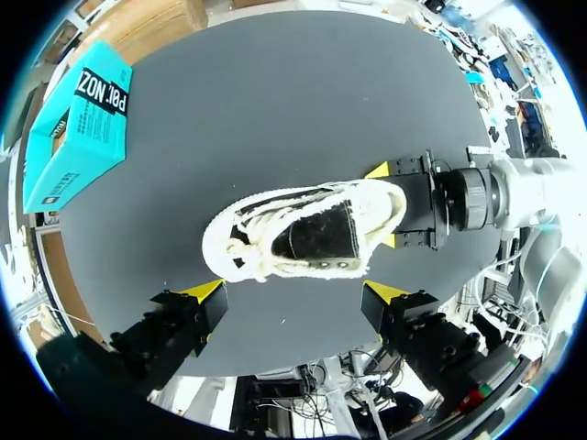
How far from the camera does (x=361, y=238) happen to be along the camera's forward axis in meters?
0.158

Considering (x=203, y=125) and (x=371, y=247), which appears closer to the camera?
(x=371, y=247)

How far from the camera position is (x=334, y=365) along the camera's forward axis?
0.905 metres

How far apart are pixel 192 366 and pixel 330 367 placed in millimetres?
968

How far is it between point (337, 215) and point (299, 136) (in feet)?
0.467

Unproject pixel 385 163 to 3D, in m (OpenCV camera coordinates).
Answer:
(0.120, -0.069, 0.231)

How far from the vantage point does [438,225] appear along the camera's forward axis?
0.196 m

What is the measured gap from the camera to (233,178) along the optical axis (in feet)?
0.813

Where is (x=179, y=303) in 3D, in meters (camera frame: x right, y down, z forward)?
(-0.049, 0.037, 0.065)

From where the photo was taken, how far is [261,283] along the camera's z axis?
261 mm

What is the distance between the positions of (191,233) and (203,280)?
0.073 m

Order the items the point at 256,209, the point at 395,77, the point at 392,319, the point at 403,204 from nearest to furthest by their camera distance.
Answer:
1. the point at 392,319
2. the point at 256,209
3. the point at 403,204
4. the point at 395,77

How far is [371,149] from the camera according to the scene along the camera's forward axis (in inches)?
10.30

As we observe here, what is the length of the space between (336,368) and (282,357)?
3.108 ft

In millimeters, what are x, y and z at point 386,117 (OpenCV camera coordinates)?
(148, -158, 261)

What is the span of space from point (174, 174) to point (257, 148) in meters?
0.128

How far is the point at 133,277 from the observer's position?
0.241m

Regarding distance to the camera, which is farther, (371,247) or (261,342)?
(261,342)

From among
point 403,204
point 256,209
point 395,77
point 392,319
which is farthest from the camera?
point 395,77

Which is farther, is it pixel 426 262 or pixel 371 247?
pixel 426 262

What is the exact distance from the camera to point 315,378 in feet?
2.832

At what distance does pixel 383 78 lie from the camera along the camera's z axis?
0.841ft

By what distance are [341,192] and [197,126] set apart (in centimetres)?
22.5
